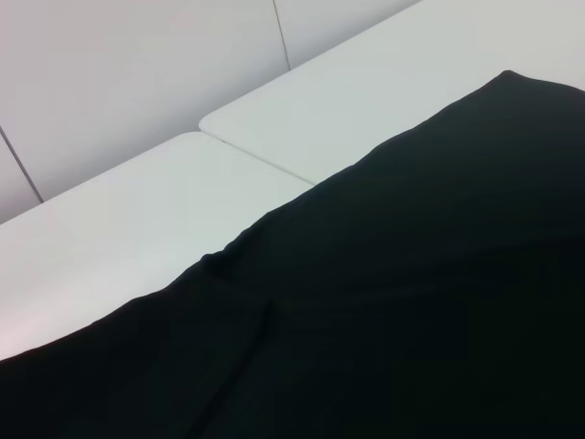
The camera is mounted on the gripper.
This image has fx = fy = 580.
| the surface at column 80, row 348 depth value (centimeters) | 46.6 |
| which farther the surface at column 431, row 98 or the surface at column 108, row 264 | surface at column 431, row 98 |
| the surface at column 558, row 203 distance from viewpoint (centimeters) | 47.8 |
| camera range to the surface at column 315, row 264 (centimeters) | 48.6 |
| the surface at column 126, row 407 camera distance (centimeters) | 40.7 |
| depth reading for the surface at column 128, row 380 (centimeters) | 42.7 |
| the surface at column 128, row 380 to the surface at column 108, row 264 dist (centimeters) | 16.1 |
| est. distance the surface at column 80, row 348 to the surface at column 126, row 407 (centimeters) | 8.4 |
